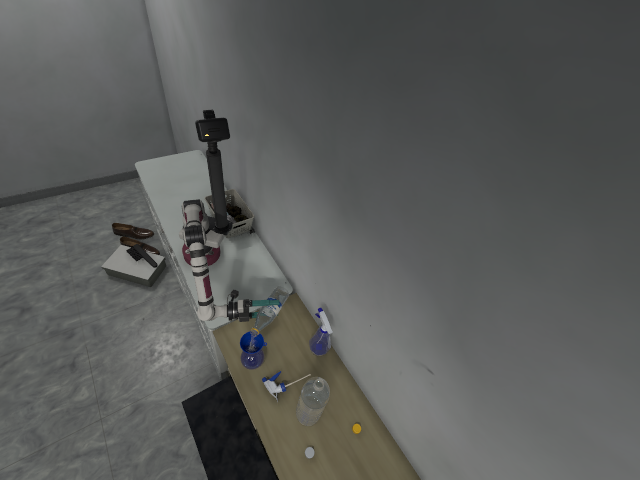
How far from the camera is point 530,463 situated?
67.2 centimetres

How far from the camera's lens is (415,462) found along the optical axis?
1.087 meters

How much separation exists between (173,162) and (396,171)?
172.3 cm

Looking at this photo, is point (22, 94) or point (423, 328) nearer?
point (423, 328)

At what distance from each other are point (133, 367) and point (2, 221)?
165.0 cm

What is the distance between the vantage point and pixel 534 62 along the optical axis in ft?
1.438

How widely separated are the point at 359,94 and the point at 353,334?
0.794 meters

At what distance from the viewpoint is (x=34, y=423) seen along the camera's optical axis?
1619mm

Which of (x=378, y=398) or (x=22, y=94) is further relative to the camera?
(x=22, y=94)

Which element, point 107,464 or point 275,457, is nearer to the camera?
point 275,457

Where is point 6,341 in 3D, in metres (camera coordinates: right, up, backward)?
(-1.793, -0.580, -1.856)

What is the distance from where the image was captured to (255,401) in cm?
118.2

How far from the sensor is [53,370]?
5.871 ft

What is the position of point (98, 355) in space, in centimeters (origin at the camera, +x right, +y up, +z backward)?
(-127.8, -66.7, -187.4)

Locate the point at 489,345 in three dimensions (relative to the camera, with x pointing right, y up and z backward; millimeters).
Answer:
(345, -215, -661)

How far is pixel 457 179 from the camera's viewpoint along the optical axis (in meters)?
0.597

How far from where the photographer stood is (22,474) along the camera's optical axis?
1.485 m

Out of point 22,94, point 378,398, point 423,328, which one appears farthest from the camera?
point 22,94

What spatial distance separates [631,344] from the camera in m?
0.451

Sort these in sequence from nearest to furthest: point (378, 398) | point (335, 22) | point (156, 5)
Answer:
point (335, 22) → point (378, 398) → point (156, 5)

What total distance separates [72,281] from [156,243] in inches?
22.28

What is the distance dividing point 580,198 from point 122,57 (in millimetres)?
2813
